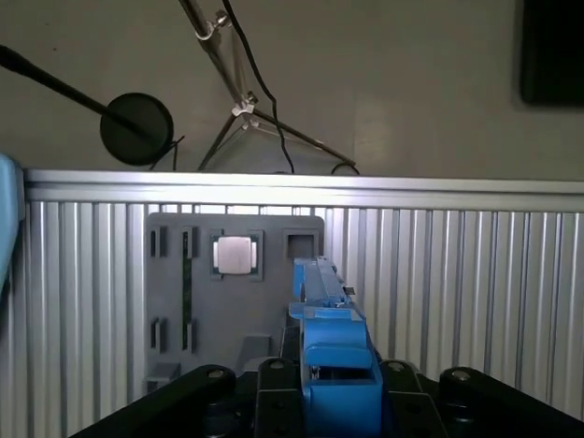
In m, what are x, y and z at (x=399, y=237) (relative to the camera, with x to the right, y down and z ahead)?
(0.129, 0.022, 0.439)

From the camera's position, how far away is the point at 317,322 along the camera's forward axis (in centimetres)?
11.0

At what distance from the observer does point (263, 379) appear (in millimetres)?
93

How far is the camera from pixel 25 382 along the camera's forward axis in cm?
43.8

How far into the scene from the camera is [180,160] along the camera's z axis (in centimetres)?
125.6

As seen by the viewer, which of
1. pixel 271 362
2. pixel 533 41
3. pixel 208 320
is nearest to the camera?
pixel 271 362

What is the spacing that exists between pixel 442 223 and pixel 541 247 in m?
0.129

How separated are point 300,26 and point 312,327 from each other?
1.322 m

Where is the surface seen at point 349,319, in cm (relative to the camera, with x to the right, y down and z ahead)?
(1.8, 3.1, 11.1)

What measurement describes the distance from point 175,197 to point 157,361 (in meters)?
0.196

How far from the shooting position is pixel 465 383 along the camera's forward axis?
9.7 centimetres

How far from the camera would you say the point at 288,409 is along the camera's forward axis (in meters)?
0.080

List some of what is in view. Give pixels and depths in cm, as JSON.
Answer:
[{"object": "grey fixture plate", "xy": [179, 276], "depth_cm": 42.8}, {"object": "ribbed worktop", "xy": [460, 276], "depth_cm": 44.4}, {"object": "small silver chip", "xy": [235, 255], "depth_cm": 41.5}]

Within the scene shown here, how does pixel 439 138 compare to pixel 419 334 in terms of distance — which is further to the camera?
pixel 439 138

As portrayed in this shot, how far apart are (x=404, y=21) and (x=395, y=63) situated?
14.2 cm

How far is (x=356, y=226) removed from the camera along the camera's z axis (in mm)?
437

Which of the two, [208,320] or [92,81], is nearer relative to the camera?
[208,320]

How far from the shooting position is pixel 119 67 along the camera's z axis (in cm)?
124.2
